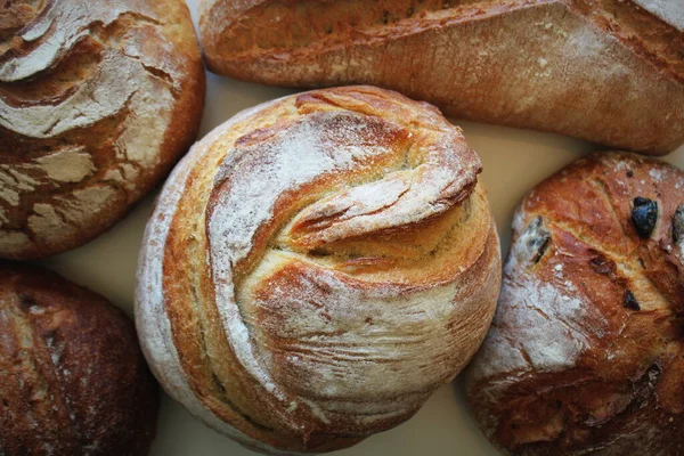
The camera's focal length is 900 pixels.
Relative to the camera, the round bread loaf at <317, 268> sits at a depth of 51 centimeters.
Point <459, 338> is at a depth of 55 centimeters.
The depth of point <318, 122> is 54 centimeters.
